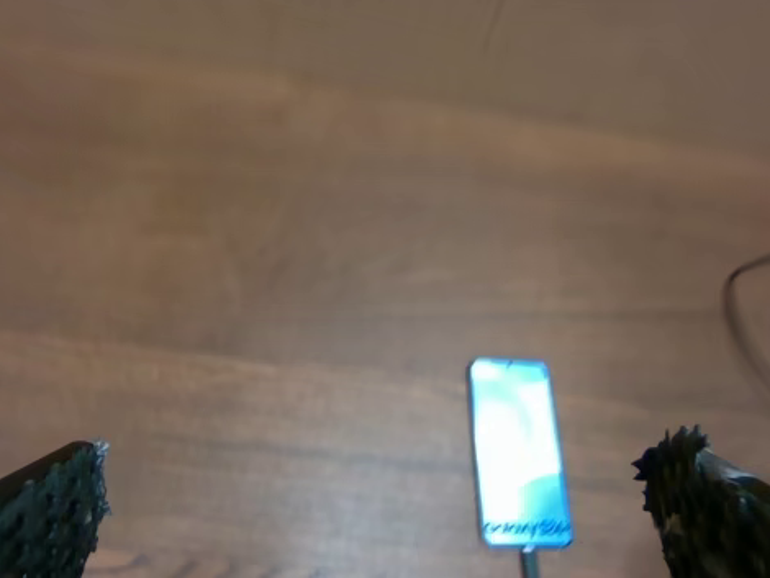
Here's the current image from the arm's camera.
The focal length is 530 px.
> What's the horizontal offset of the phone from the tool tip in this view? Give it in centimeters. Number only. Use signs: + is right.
13.3
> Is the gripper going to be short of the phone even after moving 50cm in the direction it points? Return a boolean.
False
